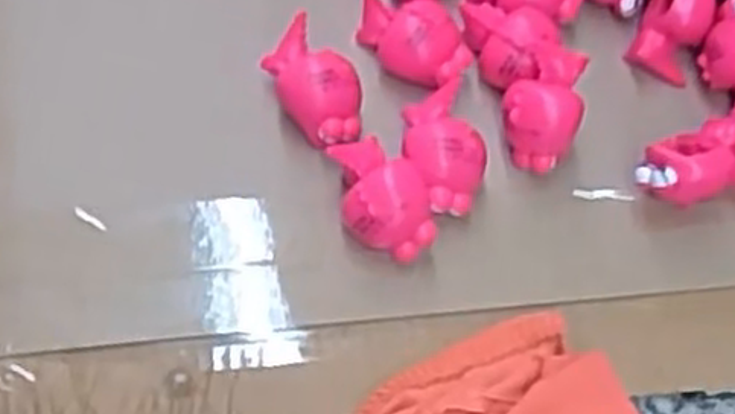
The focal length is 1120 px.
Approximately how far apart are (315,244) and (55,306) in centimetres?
7.6

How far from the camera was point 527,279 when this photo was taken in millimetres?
330

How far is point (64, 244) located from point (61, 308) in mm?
20

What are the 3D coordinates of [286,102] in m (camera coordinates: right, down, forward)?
(-0.024, -0.031, 0.340)

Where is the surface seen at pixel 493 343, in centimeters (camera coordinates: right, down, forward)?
(3.6, 3.9, 31.6)

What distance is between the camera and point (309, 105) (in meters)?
0.333

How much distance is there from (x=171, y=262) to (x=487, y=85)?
0.115 meters

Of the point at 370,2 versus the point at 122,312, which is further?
the point at 370,2

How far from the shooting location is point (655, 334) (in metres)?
0.324

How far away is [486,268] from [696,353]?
6.6 cm

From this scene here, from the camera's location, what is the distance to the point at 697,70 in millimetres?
363

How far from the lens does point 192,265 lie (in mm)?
322

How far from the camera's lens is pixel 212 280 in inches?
12.59

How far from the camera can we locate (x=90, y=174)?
0.335m

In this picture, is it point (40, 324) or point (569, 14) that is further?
point (569, 14)

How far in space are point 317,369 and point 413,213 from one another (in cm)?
5.1

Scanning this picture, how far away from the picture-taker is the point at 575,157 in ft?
1.140

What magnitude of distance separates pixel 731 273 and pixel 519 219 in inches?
2.57

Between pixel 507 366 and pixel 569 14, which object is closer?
pixel 507 366

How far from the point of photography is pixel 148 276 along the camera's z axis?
321mm

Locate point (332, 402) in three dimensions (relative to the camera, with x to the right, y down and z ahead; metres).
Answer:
(-0.010, 0.055, 0.310)
